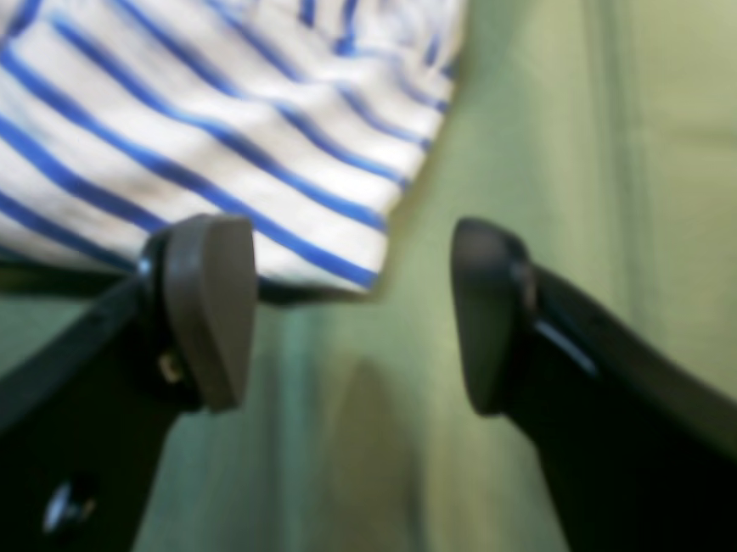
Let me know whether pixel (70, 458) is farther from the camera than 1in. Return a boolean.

true

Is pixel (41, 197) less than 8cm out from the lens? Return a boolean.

false

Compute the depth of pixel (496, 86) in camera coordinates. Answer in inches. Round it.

approx. 7in

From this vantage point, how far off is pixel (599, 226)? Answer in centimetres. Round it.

approx. 17cm

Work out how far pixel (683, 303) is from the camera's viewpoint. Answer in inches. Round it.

approx. 7in

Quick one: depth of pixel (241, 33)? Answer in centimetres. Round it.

approx. 16cm

